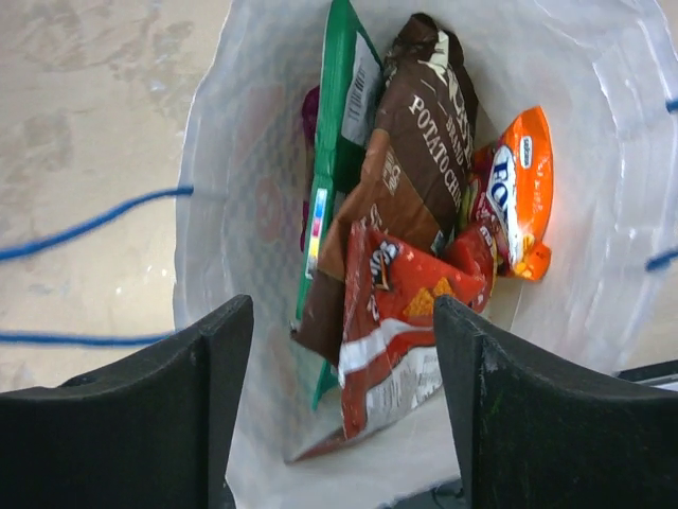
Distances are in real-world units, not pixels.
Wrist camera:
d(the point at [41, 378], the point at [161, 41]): 18.6 in
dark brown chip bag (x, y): [418, 159]
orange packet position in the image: [521, 186]
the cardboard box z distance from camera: can't see any cardboard box
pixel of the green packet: [341, 95]
